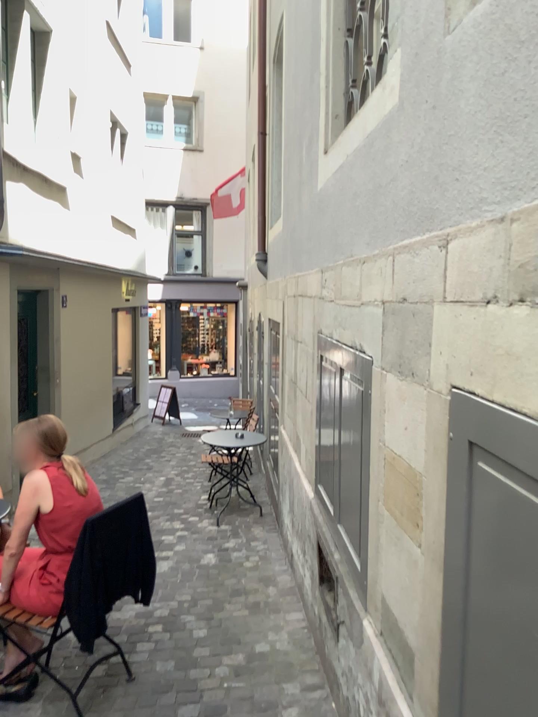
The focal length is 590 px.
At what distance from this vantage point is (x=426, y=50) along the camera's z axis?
1.45m

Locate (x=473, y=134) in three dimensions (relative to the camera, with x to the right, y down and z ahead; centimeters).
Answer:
(40, -44, 118)

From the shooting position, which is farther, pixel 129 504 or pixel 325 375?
pixel 325 375

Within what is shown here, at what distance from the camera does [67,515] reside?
2.48 m

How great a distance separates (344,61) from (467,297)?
2.06m

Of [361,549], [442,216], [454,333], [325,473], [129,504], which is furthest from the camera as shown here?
[325,473]

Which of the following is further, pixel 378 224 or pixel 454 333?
pixel 378 224

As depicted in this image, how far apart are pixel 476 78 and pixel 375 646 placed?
1.60 m

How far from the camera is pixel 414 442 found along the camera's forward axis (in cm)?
152

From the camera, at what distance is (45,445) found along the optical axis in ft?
8.44

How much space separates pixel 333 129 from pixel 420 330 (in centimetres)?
170

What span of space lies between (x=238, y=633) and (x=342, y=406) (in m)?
1.50

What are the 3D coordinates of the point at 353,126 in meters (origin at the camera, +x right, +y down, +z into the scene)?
(0.32, -0.89, 2.30)

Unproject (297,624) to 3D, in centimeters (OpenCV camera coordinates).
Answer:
(14, 143, 318)

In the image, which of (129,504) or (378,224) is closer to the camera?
(378,224)

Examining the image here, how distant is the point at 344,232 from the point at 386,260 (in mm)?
684

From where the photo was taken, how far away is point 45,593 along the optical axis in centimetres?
250

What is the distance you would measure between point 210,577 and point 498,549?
3.20m

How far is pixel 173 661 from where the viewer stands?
2873 millimetres

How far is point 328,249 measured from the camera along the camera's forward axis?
111 inches

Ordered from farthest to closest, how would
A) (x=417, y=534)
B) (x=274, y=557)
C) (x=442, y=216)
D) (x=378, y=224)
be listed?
(x=274, y=557), (x=378, y=224), (x=417, y=534), (x=442, y=216)

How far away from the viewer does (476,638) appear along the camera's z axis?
1150 mm

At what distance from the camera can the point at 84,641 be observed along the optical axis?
2.39 metres
